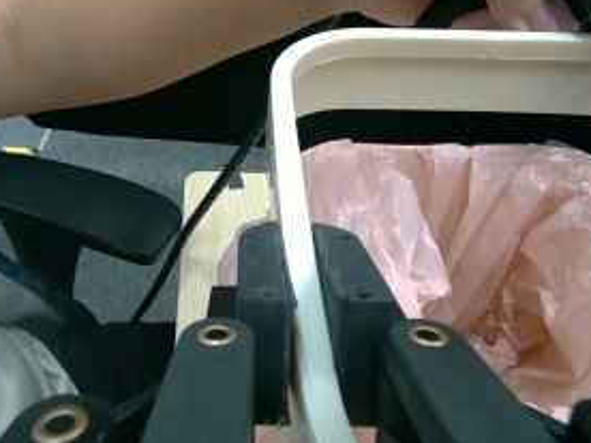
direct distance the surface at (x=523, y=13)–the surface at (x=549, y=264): 10.5 cm.
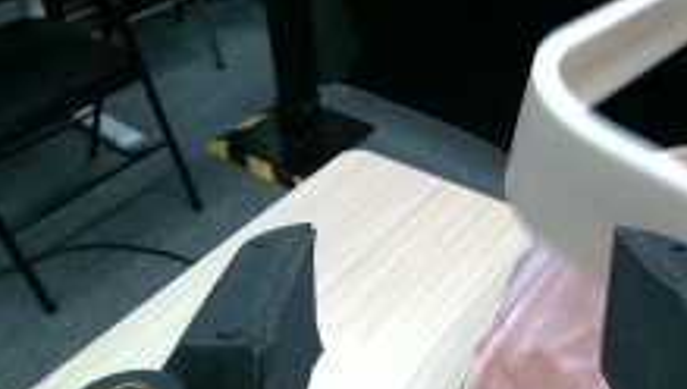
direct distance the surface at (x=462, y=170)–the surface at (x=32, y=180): 113.2 cm.
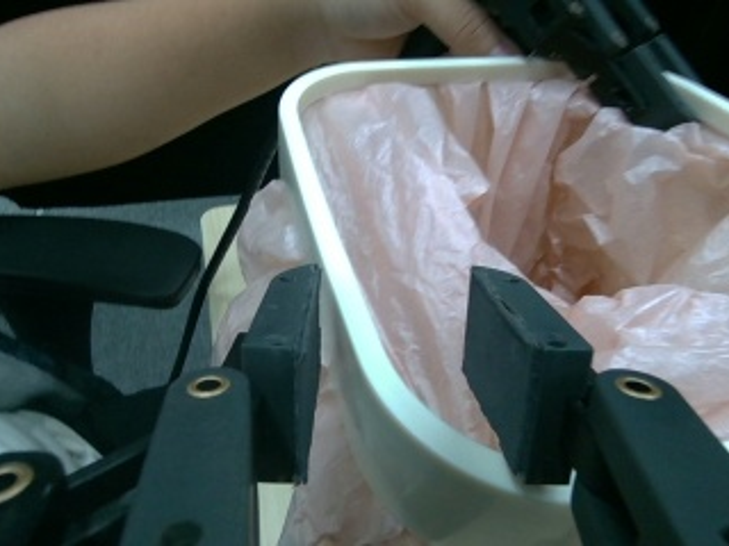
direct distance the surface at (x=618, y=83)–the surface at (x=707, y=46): 156.2 cm.
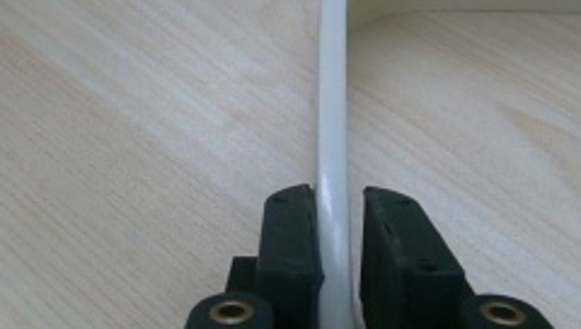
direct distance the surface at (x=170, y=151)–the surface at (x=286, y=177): 3.2 cm.
